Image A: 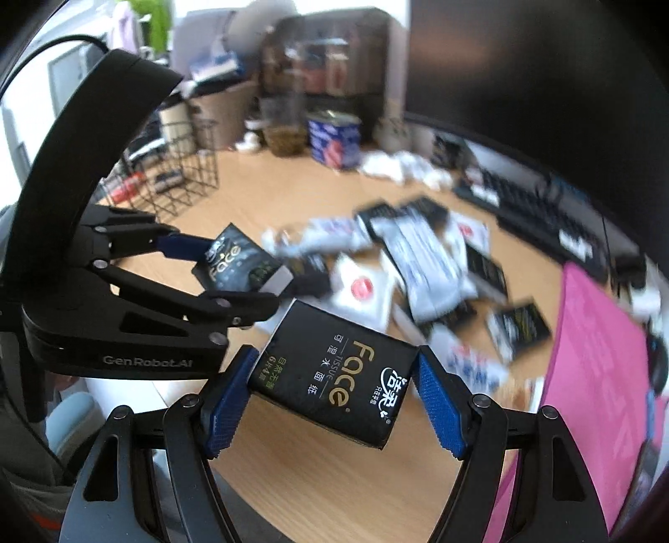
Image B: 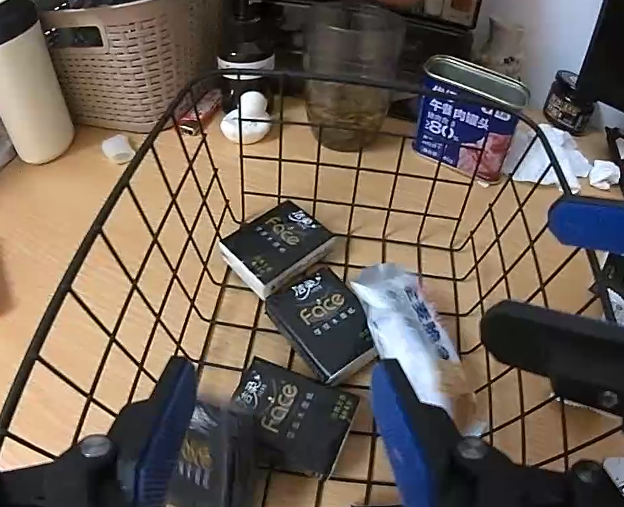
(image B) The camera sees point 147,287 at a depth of 269mm.
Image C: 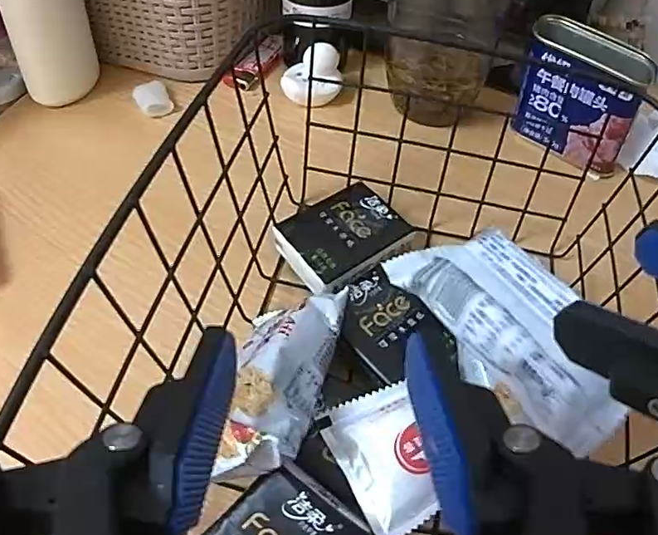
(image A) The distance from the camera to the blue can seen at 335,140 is 360mm.
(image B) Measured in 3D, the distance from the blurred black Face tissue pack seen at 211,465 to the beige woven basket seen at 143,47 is 317mm.
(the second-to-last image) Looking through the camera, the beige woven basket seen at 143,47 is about 301mm away.
